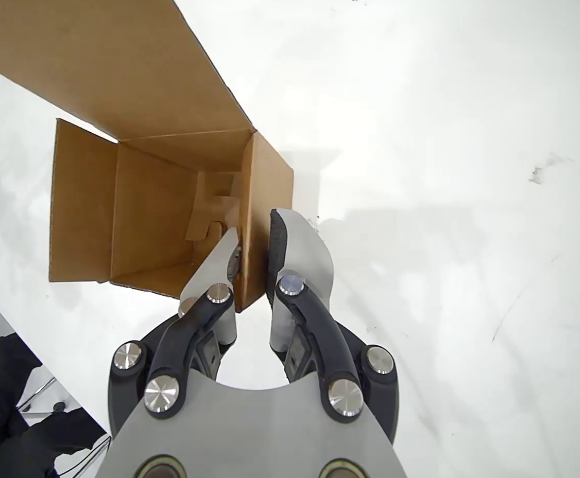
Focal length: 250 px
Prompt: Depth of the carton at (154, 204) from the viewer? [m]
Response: 0.165

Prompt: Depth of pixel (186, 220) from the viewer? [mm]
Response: 192

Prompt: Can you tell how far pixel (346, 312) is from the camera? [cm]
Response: 17.3

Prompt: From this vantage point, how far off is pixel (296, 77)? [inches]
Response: 7.0

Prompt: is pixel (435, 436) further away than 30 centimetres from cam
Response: nope

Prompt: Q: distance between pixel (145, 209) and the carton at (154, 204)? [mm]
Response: 7

